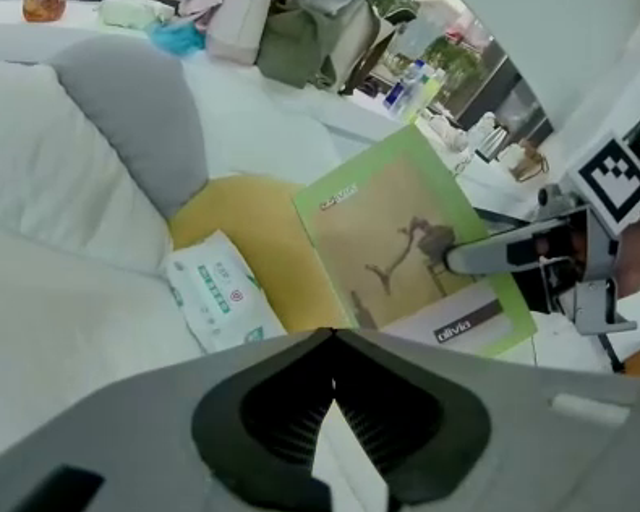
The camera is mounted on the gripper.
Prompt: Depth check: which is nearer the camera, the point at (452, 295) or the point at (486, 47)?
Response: Between the point at (452, 295) and the point at (486, 47), the lens is nearest to the point at (452, 295).

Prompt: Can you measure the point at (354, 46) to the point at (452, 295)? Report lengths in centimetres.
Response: The distance from the point at (354, 46) to the point at (452, 295) is 59.8 centimetres.

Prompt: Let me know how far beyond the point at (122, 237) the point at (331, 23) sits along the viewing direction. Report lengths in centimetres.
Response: The point at (331, 23) is more remote from the camera than the point at (122, 237) by 10.2 centimetres.

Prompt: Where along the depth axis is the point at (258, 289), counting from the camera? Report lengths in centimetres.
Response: Measured from the camera, the point at (258, 289) is 38.0 centimetres away.

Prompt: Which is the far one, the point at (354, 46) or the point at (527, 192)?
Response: Between the point at (354, 46) and the point at (527, 192), the object deeper in the scene is the point at (527, 192).

